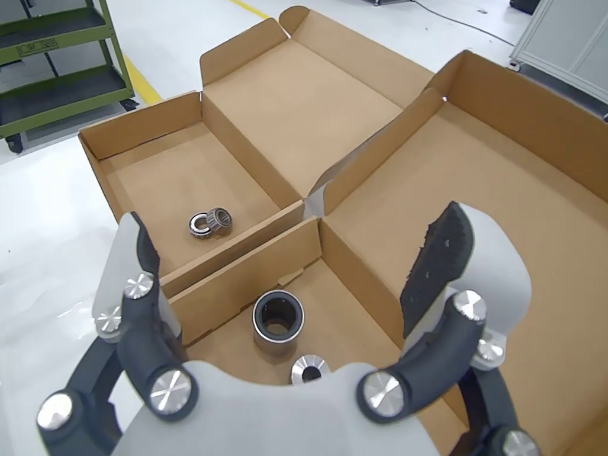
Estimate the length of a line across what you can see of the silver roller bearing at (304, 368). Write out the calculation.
Real size ≈ 3.5 cm
Edges: (290, 374), (325, 362)
Apparent size = √((325 - 290)² + (374 - 362)²) = 37 px
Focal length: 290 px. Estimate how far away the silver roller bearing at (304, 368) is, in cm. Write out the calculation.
Depth = focal length · real size / apparent size = 290 · 3.5 / 37 = 27.4 cm
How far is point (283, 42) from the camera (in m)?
0.547
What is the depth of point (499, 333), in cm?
7.7
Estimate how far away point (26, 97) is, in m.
1.328
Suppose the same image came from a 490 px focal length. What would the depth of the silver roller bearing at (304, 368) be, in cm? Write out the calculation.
Depth = focal length · real size / apparent size = 490 · 3.5 / 37 = 46.4 cm
